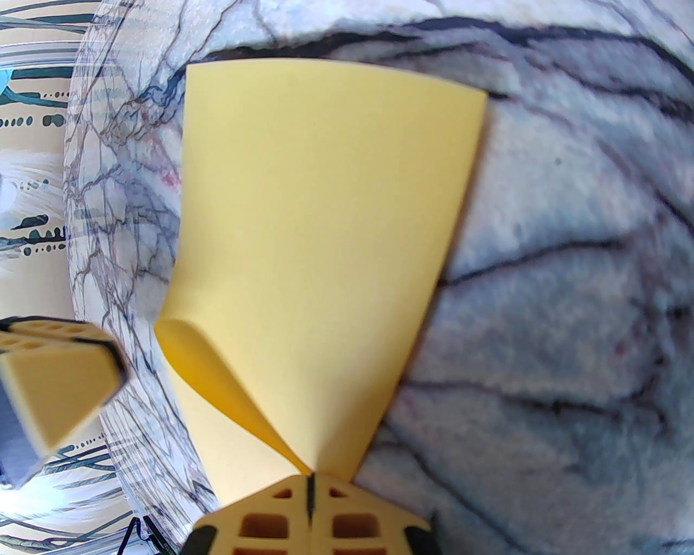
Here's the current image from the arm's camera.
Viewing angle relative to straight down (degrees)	41
